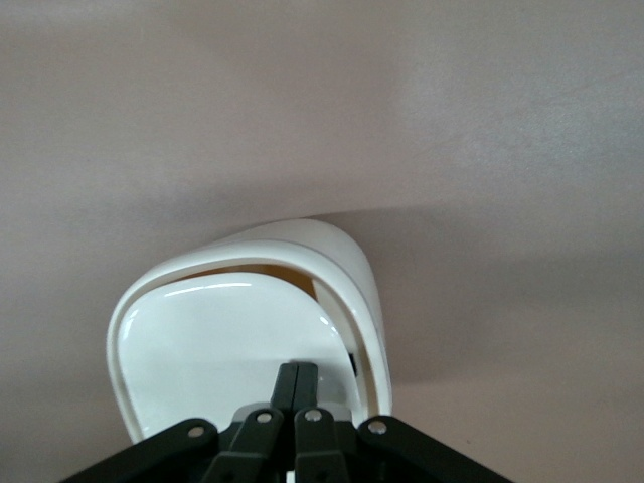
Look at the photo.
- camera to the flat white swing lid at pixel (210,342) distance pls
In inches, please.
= 6.8
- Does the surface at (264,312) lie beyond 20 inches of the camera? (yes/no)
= No
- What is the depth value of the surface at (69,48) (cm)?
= 30.3
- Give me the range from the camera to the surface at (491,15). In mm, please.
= 260
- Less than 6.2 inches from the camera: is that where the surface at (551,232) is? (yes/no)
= No
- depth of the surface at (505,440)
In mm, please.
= 313
